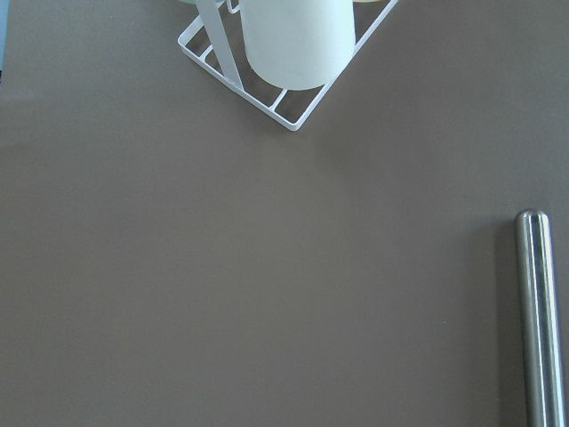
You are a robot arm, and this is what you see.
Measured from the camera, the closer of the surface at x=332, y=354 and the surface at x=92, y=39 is the surface at x=332, y=354.
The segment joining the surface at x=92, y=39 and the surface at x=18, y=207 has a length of 7 inches.
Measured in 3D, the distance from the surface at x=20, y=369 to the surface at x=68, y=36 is 12 inches.
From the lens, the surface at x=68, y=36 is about 15 inches away.
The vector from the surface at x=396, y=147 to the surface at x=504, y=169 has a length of 4 inches.
